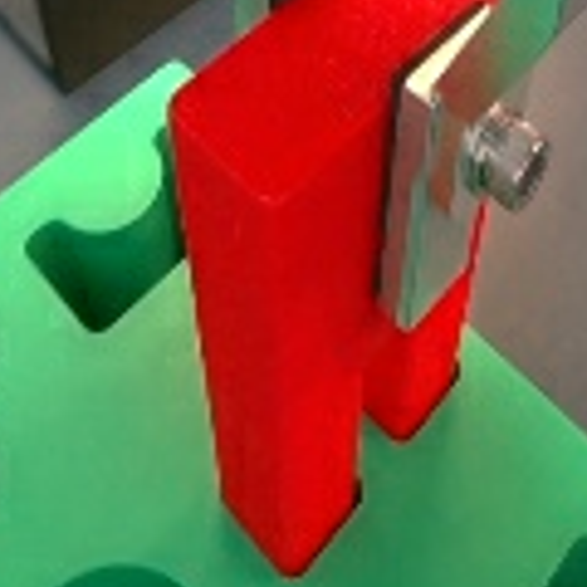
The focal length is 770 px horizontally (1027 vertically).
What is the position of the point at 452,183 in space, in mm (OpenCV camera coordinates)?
(24, -12, 117)

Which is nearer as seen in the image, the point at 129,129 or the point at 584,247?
the point at 129,129

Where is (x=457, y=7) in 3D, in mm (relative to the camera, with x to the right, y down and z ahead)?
(27, -35, 128)

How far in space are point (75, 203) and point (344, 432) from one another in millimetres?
116

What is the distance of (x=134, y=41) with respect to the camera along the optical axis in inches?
13.68

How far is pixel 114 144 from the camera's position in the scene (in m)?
0.247

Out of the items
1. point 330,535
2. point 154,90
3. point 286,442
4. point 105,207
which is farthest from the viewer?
point 154,90

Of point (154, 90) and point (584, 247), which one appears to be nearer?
point (154, 90)

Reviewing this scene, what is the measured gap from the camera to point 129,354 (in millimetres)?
207

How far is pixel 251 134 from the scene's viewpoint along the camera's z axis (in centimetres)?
11.7

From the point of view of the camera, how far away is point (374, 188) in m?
0.126

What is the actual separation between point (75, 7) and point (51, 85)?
0.031m

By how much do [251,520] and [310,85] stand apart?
83mm

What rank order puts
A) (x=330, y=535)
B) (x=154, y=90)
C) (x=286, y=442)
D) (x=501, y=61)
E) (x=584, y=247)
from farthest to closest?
(x=584, y=247) → (x=154, y=90) → (x=330, y=535) → (x=286, y=442) → (x=501, y=61)

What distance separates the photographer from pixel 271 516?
161mm

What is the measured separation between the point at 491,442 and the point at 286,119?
10.1 centimetres

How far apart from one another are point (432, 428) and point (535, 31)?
101 mm

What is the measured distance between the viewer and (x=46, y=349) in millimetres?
208

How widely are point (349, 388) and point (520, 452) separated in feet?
0.201

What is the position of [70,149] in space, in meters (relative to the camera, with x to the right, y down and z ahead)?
(-0.070, -0.034, 0.246)

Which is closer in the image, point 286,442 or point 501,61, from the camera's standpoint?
point 501,61

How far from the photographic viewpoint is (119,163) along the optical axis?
243mm

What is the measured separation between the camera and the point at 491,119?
0.112 m
